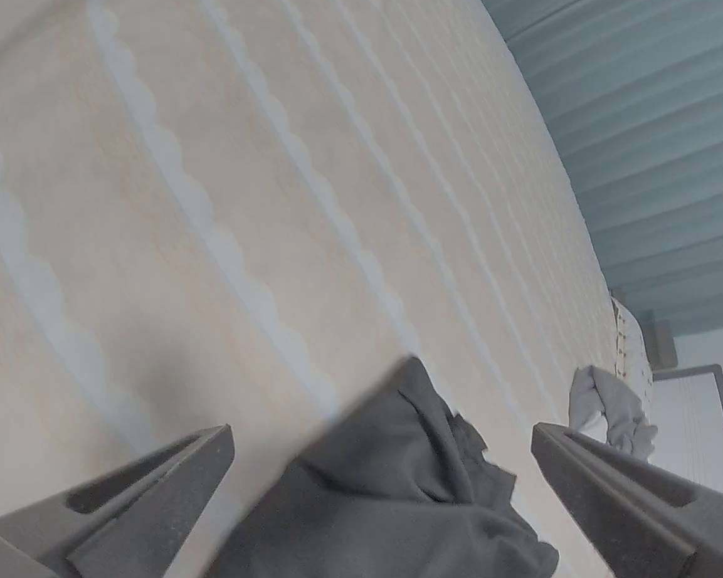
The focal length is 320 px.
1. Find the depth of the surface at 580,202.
Roughly 1.323 metres.
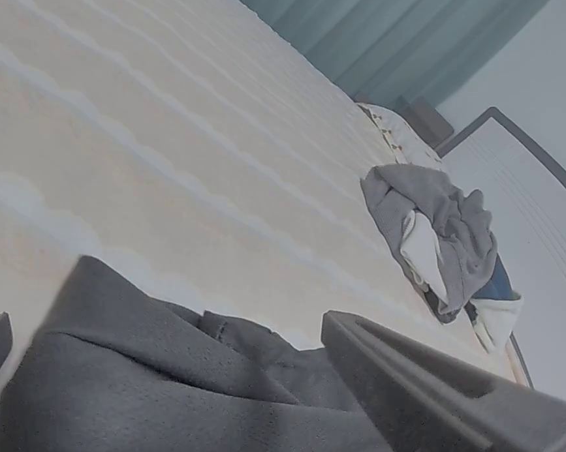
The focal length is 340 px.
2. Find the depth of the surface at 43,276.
Roughly 0.102 metres.
